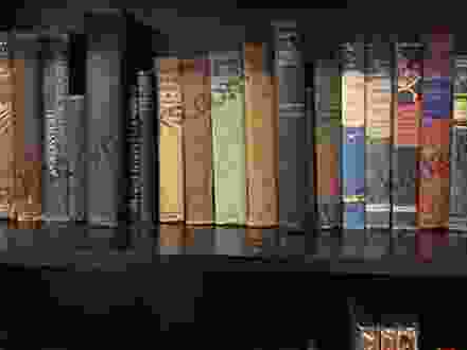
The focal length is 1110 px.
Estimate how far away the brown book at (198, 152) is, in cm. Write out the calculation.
Edges: (195, 59), (199, 226)
True size ~ 21.5 cm
Apparent size = sqrt((199 - 195)**2 + (226 - 59)**2) = 167 px
Depth = focal length * true size / apparent size = 1110 * 21.5 / 167 = 142.9 cm
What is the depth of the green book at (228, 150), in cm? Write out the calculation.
Edges: (227, 52), (230, 225)
True size ~ 22.0 cm
Apparent size = sqrt((230 - 227)**2 + (225 - 52)**2) = 173 px
Depth = focal length * true size / apparent size = 1110 * 22.0 / 173 = 141.2 cm
